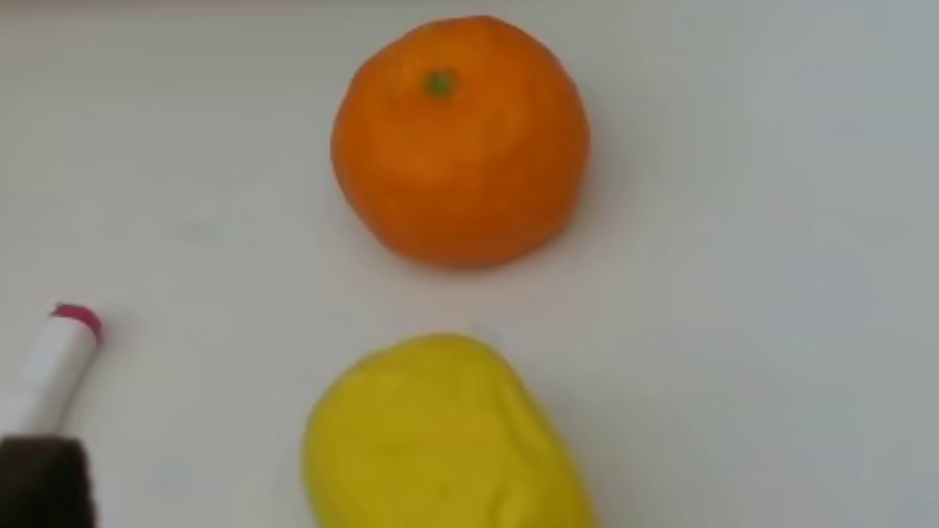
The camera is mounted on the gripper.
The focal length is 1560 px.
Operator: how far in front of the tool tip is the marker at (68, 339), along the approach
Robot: 280 mm
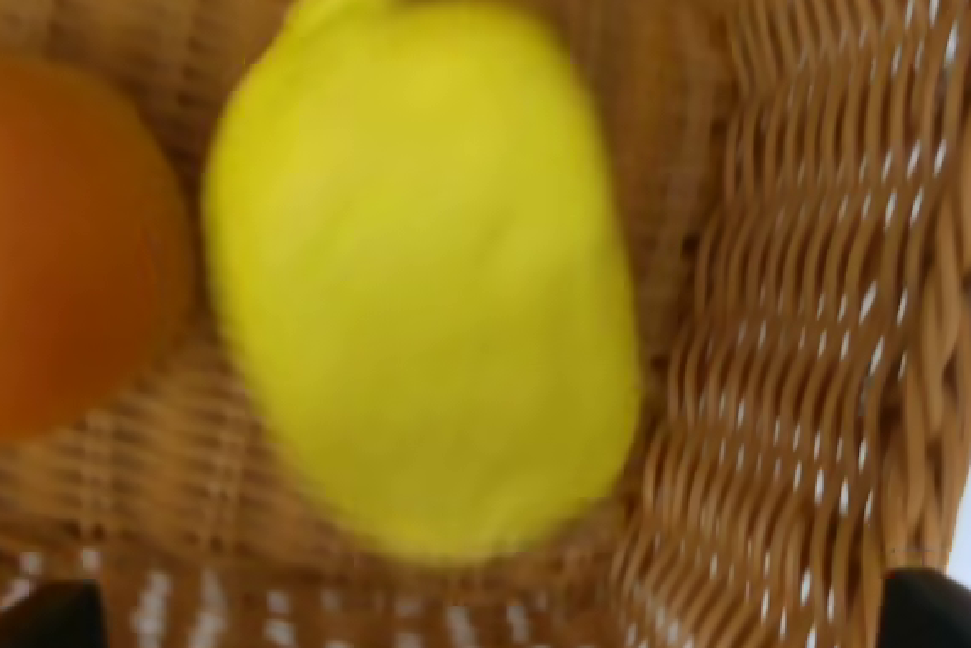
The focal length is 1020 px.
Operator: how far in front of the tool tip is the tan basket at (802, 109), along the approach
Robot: 112 mm
